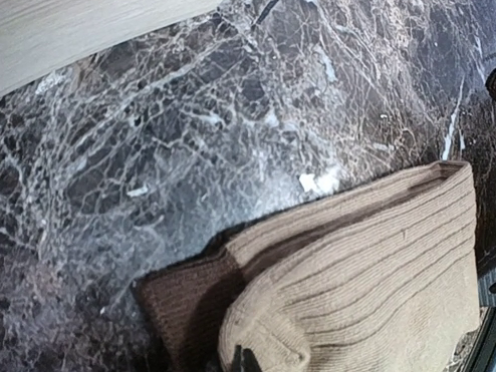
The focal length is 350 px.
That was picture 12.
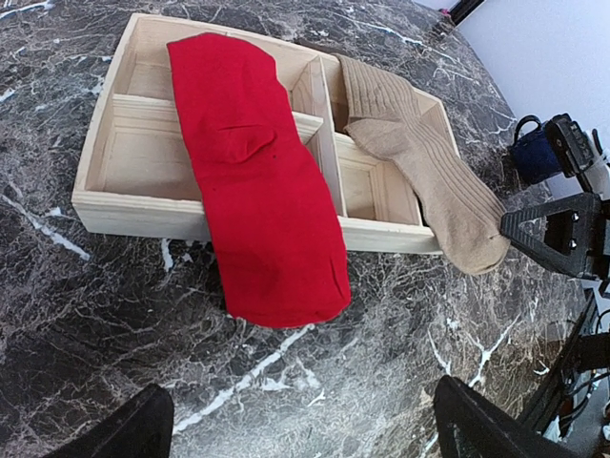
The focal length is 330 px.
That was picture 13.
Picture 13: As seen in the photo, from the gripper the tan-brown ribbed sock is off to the right.
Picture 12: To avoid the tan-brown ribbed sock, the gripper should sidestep left.
